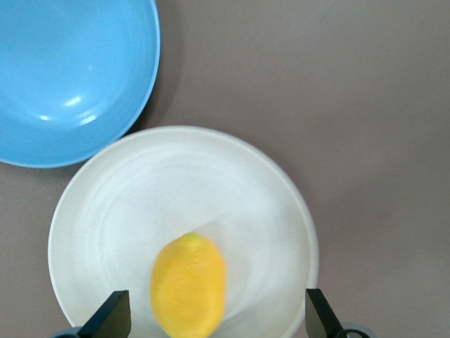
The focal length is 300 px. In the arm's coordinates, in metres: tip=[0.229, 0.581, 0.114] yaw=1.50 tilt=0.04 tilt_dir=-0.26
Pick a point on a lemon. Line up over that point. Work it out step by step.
Lemon: pixel (188, 272)
Going straight down, the gripper lands at: (224, 238)
Error right in the image ≈ -0.025 m
Error up in the image ≈ -0.012 m
Image right, in the arm's axes = (cos(yaw), sin(yaw)) = (cos(1.50), sin(1.50)) = (0.071, 0.997)
Image up, in the arm's axes = (-sin(yaw), cos(yaw)) = (-0.997, 0.071)
Move = error right * image right + error up * image up = -0.025 * (0.071, 0.997) + (-0.012) * (-0.997, 0.071) = (0.010, -0.026) m
New position = tip + move = (0.229, 0.581) + (0.010, -0.026) = (0.239, 0.555) m
Length of the move = sqrt(0.010^2 + (-0.026)^2) = 0.028 m
Lined up already (within 0.02 m)? 0.028 >= 0.02, so no
